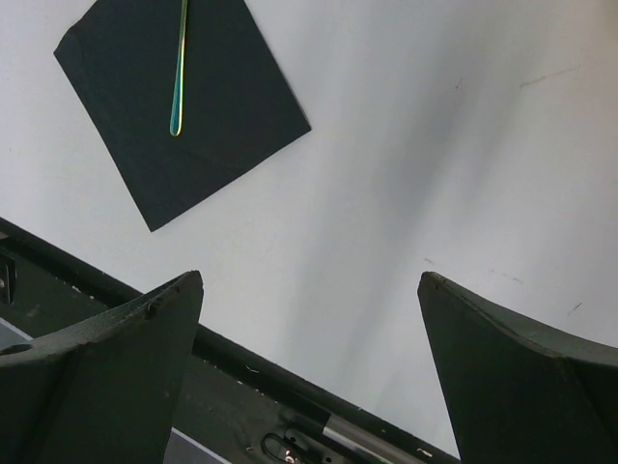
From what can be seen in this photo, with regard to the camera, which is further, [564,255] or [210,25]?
[210,25]

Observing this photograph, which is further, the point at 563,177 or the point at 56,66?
the point at 56,66

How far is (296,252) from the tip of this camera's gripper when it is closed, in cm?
18.5

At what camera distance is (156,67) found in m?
0.329

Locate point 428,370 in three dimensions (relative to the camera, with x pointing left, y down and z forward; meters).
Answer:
(-0.098, 0.116, 0.321)

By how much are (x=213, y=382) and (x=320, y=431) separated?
5.00 inches

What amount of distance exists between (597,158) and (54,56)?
47.4 centimetres

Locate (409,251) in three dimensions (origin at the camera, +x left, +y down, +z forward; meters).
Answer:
(-0.076, 0.014, 0.297)

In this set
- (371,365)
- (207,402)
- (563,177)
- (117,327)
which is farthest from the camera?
(207,402)

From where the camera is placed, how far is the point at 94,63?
0.353m

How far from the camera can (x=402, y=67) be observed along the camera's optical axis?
262 millimetres

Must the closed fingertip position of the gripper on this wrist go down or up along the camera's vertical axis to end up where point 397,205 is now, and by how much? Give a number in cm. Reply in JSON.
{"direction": "up", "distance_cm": 3.9}

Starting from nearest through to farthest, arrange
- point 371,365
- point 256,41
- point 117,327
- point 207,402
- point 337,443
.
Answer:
point 117,327
point 256,41
point 371,365
point 337,443
point 207,402

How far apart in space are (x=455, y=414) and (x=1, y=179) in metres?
0.555

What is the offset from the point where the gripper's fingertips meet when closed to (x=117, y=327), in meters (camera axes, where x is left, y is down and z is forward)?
(0.045, 0.005, -0.060)

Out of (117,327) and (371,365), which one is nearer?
(117,327)

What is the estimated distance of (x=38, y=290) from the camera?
485mm

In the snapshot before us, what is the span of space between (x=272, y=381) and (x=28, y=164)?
369 millimetres

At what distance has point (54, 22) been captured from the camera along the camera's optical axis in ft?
1.173

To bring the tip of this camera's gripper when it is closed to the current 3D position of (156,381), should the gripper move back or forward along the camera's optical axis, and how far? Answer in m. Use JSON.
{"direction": "back", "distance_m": 0.043}

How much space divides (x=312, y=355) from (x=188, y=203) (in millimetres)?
186

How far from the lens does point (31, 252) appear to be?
47.7 cm

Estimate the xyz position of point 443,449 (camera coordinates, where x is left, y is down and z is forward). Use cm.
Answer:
(-11.8, 19.4, 33.9)

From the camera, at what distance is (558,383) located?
0.214ft

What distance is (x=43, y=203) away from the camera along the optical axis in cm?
43.8

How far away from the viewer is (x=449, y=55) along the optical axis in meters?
0.250

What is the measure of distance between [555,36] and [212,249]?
12.29 inches
